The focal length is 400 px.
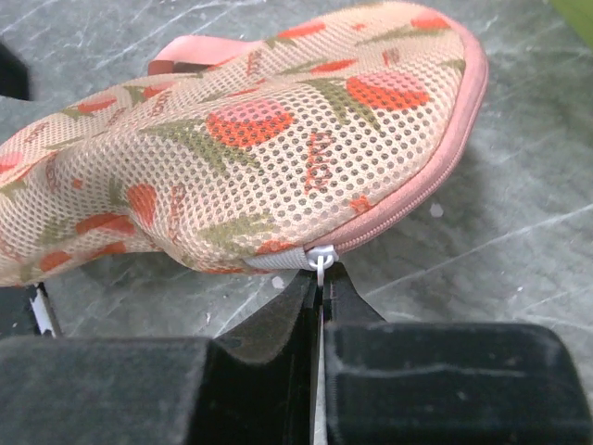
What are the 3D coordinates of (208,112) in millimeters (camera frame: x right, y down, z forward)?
(-30, -38, 141)

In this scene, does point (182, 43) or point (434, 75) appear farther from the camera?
point (182, 43)

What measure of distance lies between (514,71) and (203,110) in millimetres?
174

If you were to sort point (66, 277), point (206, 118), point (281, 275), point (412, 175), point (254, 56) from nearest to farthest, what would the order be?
1. point (412, 175)
2. point (206, 118)
3. point (254, 56)
4. point (281, 275)
5. point (66, 277)

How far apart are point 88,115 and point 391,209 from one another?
176 mm

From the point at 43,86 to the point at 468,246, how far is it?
1.325 ft

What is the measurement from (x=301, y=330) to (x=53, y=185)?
0.457 feet

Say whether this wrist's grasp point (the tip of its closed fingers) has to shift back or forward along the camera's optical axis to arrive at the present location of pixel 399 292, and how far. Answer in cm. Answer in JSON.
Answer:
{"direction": "forward", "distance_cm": 4.7}

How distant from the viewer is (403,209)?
0.118m

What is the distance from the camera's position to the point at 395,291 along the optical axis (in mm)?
197

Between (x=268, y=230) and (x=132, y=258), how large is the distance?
0.186 metres

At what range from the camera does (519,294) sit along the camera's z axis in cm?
17.3

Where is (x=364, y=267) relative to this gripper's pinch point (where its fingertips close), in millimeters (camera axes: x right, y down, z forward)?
(25, 6, 59)

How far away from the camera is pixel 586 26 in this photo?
179mm

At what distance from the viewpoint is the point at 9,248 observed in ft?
0.645

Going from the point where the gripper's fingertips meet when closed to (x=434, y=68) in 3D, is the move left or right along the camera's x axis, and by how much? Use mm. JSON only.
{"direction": "right", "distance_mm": 35}

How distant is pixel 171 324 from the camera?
0.246 m

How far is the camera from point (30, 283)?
0.726ft

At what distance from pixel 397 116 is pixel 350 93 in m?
0.018

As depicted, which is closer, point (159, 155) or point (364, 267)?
point (159, 155)

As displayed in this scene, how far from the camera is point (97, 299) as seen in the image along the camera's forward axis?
0.276 m

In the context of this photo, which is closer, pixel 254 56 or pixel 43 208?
pixel 43 208

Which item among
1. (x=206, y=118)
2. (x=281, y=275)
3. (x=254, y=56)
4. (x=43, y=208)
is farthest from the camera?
(x=281, y=275)

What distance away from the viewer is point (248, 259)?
0.408 feet

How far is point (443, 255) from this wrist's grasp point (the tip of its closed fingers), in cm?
7.6

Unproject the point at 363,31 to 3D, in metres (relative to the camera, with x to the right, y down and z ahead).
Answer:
(0.032, -0.090, 0.185)

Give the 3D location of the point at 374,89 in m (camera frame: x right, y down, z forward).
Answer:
(0.025, -0.042, 0.126)
